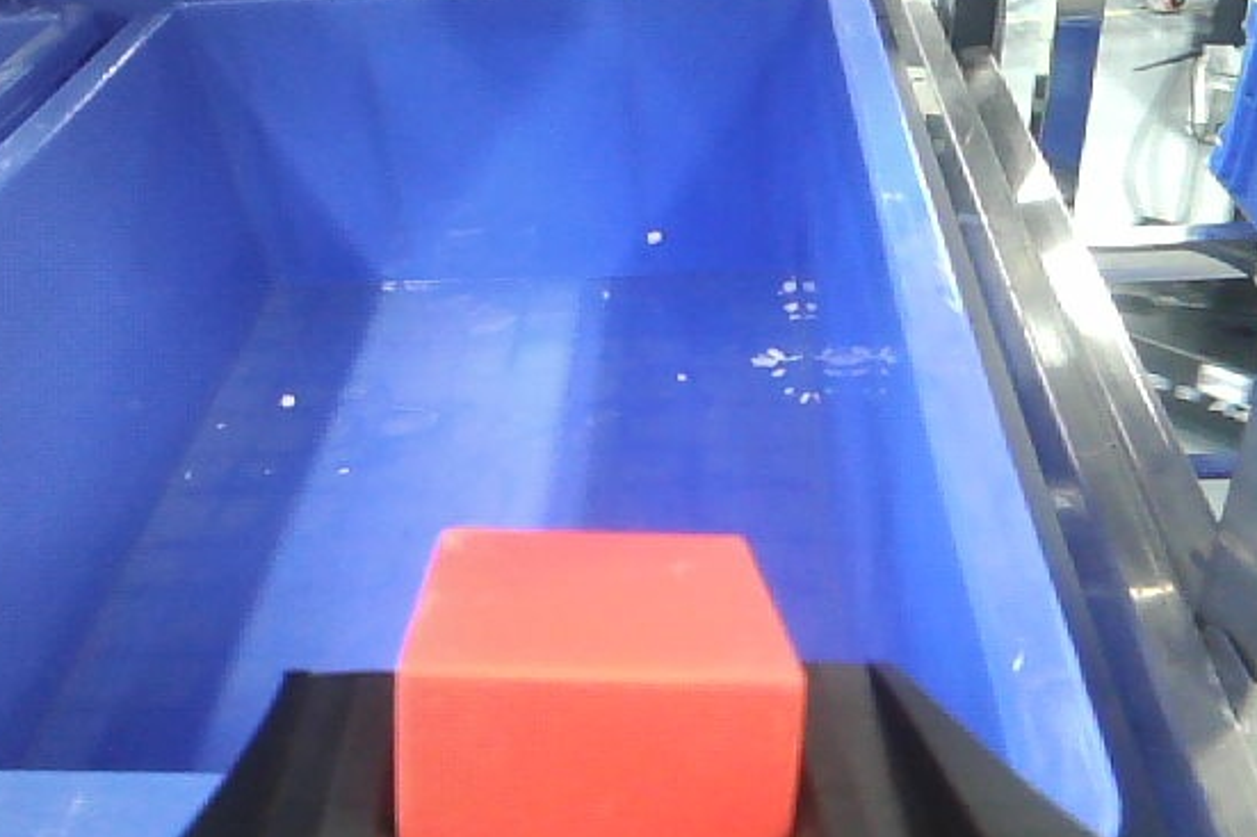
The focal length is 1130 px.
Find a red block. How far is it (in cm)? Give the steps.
Pixel: (601, 749)
Edge pixels: (396, 767), (802, 775)
Size in the image = √((802 − 396)² + (775 − 767)²) = 406 px
Actual size ≈ 3.4 cm
Depth = focal length × actual size / size in the image = 1130 × 3.4 / 406 = 9.5 cm
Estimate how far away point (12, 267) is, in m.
0.443
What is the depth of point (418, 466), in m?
0.541
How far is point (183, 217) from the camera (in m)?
0.575
